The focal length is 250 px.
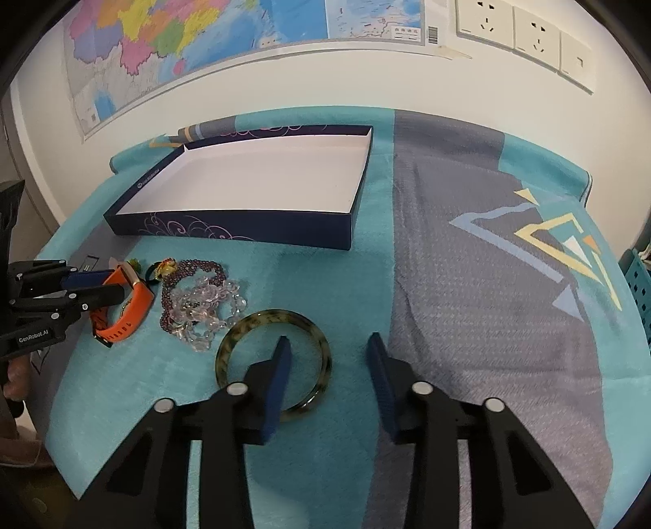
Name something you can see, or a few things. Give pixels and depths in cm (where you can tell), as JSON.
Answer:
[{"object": "clear crystal bracelet", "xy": [207, 309]}, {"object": "map", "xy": [162, 44]}, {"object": "mottled green bangle", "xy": [260, 321]}, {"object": "purple bead bracelet", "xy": [195, 268]}, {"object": "orange-strapped watch", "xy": [134, 309], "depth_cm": 13.5}, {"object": "shallow dark-blue box", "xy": [228, 236], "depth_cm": 18.6}]

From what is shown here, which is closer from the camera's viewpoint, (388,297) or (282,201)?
(388,297)

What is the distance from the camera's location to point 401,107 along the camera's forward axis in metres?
0.284

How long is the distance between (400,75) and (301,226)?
288mm

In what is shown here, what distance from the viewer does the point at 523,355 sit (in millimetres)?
107

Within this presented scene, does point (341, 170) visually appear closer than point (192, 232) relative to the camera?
No

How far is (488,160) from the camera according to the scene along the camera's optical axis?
0.283 meters

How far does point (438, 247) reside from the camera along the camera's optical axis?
167 mm

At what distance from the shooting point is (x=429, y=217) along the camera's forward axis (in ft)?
0.618

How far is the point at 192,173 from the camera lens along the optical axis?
285mm

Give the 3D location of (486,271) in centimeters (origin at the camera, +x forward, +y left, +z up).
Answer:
(14.9, -11.1, 0.6)

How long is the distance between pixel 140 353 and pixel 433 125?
410 mm

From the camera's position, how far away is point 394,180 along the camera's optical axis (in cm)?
22.6

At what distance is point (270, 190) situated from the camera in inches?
9.00

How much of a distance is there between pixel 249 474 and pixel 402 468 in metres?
0.070

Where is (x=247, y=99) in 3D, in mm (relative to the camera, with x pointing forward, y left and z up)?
(315, 132, 298)

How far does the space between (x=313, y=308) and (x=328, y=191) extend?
0.405 ft

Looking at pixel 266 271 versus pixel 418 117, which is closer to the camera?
pixel 266 271
